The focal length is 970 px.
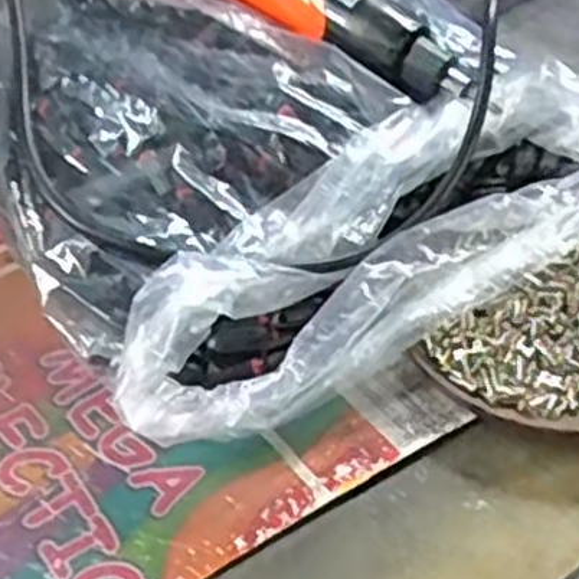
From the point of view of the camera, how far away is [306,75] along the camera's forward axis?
41.2cm

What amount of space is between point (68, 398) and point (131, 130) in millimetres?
108

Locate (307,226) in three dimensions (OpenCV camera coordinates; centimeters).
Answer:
(0.7, -2.3, 36.3)

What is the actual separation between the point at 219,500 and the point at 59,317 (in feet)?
0.294

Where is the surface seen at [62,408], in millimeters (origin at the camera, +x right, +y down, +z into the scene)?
(-81, 43, 349)

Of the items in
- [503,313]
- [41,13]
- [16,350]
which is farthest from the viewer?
[41,13]

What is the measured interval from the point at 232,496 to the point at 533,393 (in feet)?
0.343

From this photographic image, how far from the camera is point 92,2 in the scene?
41.3cm

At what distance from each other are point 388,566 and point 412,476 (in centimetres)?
3.4

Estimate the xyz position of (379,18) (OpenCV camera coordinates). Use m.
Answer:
(0.038, -0.114, 0.415)

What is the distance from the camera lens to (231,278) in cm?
33.5

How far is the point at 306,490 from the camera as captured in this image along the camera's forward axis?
310 millimetres

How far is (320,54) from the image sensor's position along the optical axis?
0.406m

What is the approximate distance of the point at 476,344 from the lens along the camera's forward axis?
33.1 centimetres

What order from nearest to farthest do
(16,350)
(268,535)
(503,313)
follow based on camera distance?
(268,535), (503,313), (16,350)

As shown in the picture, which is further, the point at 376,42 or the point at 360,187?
the point at 376,42

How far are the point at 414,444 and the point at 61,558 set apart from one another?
0.389 feet

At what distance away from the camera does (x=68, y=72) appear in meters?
0.395

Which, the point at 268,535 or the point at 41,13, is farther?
the point at 41,13

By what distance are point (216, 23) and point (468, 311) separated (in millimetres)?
173

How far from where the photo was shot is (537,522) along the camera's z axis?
0.973 ft

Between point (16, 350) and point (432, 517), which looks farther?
point (16, 350)

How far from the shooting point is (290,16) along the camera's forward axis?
43.5 centimetres
